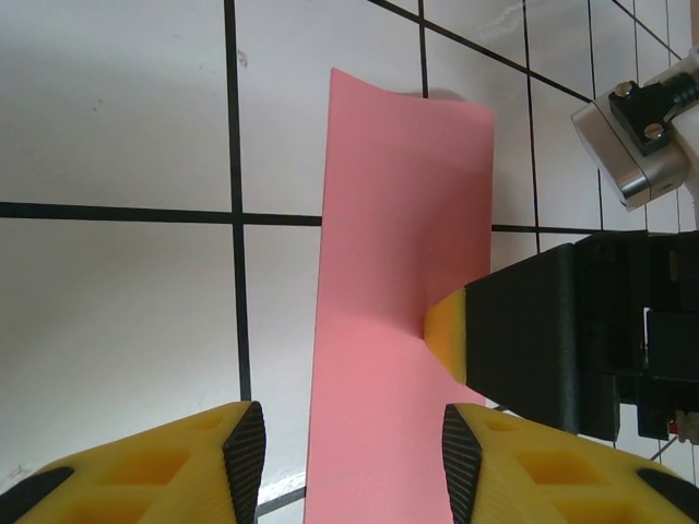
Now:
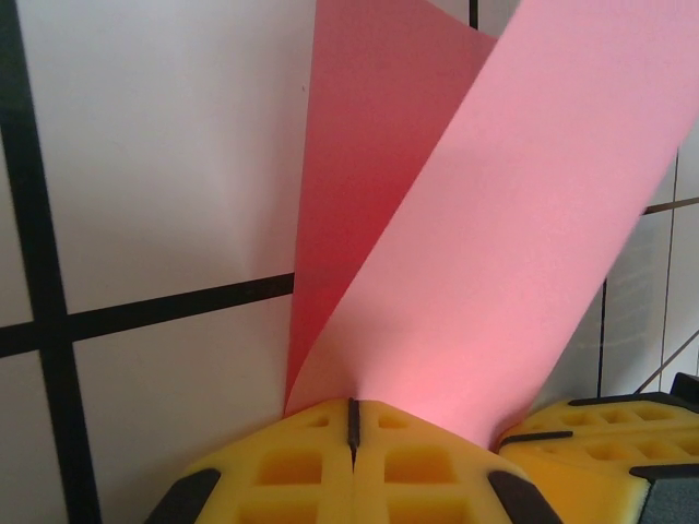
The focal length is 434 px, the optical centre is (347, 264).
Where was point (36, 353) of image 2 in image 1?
[231, 225]
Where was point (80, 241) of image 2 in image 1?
[249, 184]
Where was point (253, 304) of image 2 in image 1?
[313, 227]
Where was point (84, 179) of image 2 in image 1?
[252, 159]
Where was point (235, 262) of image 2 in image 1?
[305, 205]
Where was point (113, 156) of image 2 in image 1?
[262, 152]
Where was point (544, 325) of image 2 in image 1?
hidden
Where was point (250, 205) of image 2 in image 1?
[313, 181]
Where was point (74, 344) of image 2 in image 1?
[243, 225]
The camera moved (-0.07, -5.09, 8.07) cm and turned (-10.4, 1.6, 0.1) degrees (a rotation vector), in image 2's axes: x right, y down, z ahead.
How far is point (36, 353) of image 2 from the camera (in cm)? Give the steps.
Match in image 1: (231, 225)
Lens distortion: small
Corrected for the turn = (231, 225) rotated by (10.4, -1.6, -0.1) degrees = (214, 143)
Parallax in y = 143 - 353 = -210 px
Pixels from centre = 143 - 264 = -121 px
Depth = (focal length · move down - pixels from centre · move ahead) / parallax = (434 · (-5.09) - (-121) · 8.07) / (-210) = (-2209.06 - (-976.47)) / (-210) = -1232.59 / (-210) = 5.9 cm
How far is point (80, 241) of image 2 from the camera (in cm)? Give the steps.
Match in image 1: (249, 184)
Lens distortion: small
Corrected for the turn = (249, 184) rotated by (10.4, -1.6, -0.1) degrees = (230, 98)
Parallax in x = 230 - 80 = 150 px
Pixels from centre = 230 - 347 = -117 px
Depth = (focal length · move right - pixels from centre · move ahead) / parallax = (434 · (-0.07) - (-117) · 8.07) / 150 = (-30.38 - (-944.19)) / 150 = 913.81 / 150 = 6.1 cm
